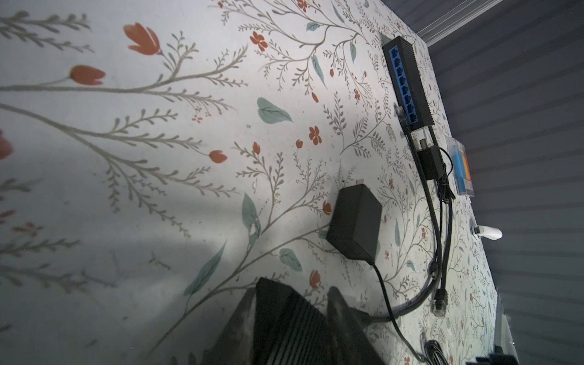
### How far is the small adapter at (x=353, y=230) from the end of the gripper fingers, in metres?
0.076 m.

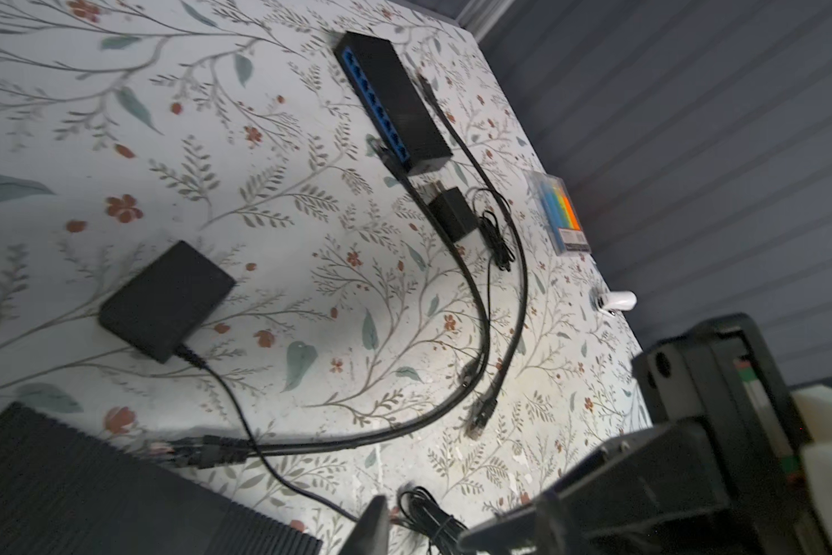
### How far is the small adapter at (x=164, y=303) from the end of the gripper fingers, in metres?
0.183 m.

